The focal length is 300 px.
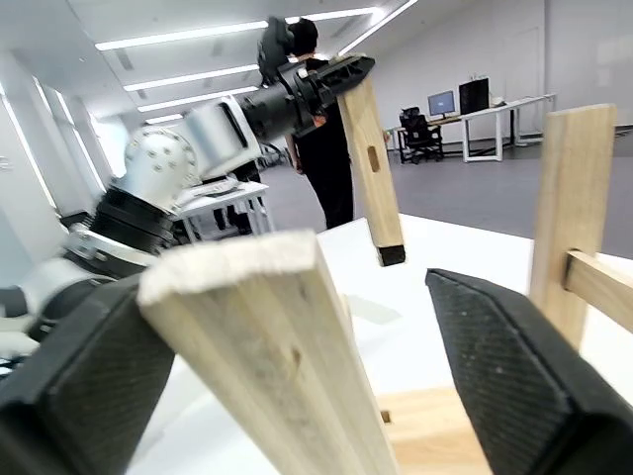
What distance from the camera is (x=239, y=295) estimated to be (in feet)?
0.23

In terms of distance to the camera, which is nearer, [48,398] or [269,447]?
[48,398]

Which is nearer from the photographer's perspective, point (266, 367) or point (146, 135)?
point (266, 367)

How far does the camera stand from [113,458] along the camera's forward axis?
60 millimetres

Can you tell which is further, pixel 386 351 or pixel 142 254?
pixel 386 351

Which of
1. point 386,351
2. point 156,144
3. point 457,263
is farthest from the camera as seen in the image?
point 457,263

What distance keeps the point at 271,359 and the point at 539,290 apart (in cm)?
20.1

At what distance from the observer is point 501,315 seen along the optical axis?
64 mm

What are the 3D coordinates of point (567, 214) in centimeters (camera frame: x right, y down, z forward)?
(15.0, -2.4, 17.8)

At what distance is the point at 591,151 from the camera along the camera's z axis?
164 millimetres

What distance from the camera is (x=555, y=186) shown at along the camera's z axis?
0.17 m

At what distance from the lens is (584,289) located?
176 millimetres

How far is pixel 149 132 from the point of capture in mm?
255

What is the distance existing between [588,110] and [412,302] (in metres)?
0.31

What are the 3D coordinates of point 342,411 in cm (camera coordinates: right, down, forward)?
(0.9, 4.9, 9.3)

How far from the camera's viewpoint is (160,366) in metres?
0.08

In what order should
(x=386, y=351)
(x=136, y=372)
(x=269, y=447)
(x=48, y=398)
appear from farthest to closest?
(x=386, y=351)
(x=269, y=447)
(x=136, y=372)
(x=48, y=398)

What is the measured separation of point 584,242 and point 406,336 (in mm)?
217

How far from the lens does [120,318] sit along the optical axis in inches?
2.51

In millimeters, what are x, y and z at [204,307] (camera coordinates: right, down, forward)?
(-26, 12, 69)

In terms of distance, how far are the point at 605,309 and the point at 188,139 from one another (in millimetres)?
316

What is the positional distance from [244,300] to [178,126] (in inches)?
9.90

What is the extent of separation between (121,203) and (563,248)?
336mm
